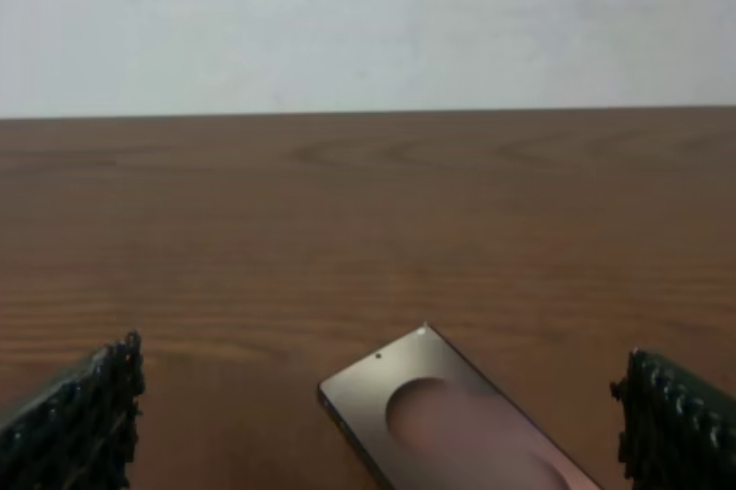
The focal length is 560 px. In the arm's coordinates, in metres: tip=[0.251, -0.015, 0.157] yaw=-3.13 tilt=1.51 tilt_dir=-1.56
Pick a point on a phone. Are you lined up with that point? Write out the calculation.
Phone: pixel (441, 436)
Where the gripper would land if it went straight down: below the picture
Gap right in the picture ≈ 0.027 m
Gap up in the picture ≈ 0.105 m
Picture right, in the arm's axes = (cos(yaw), sin(yaw)) = (cos(-3.13), sin(-3.13)) = (-1.000, -0.012)
Picture up, in the arm's axes = (-sin(yaw), cos(yaw)) = (0.012, -1.000)
Move = gap right × picture right + gap up × picture up = 0.027 × (-1.000, -0.012) + 0.105 × (0.012, -1.000) = (-0.026, -0.105) m
New position = tip + move = (0.251, -0.015) + (-0.026, -0.105) = (0.225, -0.120) m
Distance to move = √((-0.026)² + (-0.105)²) = 0.108 m
Lined up (within 0.02 m)? 0.108 ≥ 0.02, so no
